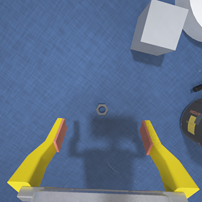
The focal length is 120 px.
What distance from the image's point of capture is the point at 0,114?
0.178 meters

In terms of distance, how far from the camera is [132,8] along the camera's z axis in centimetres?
15.3

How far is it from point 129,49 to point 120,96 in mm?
66

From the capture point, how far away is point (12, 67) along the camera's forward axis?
164 millimetres

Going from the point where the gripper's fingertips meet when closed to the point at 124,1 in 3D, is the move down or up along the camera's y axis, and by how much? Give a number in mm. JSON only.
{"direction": "up", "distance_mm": 151}

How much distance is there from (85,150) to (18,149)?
0.349ft

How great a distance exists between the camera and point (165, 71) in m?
0.172

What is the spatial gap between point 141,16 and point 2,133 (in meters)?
0.254

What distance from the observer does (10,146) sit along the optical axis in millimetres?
189

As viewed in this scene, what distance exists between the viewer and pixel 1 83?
0.551 ft

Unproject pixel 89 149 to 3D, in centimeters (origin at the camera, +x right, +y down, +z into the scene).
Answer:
(-1.9, 8.0, 19.6)

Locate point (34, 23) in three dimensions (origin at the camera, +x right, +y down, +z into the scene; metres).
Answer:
(-0.085, -0.099, 0.153)

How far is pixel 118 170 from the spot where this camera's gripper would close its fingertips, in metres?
0.126

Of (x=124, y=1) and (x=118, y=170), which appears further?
(x=118, y=170)

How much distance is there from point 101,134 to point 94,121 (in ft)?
0.085

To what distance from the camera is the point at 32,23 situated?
153 mm

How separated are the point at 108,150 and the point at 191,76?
0.170 metres

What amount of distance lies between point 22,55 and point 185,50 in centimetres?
22.4

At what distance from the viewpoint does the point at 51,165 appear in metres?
0.200

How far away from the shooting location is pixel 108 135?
0.628 feet

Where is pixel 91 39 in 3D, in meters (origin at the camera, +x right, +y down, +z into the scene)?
(-0.012, -0.082, 0.159)
